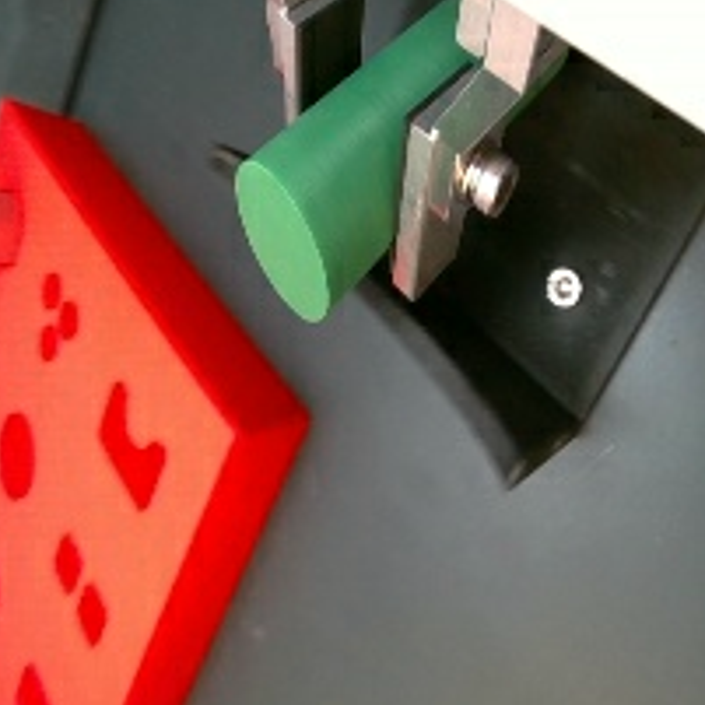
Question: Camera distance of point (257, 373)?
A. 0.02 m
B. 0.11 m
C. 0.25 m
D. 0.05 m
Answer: C.

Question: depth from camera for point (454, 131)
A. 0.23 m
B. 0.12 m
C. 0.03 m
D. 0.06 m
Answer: B.

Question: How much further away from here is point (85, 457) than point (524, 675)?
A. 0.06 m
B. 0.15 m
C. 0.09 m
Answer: A.

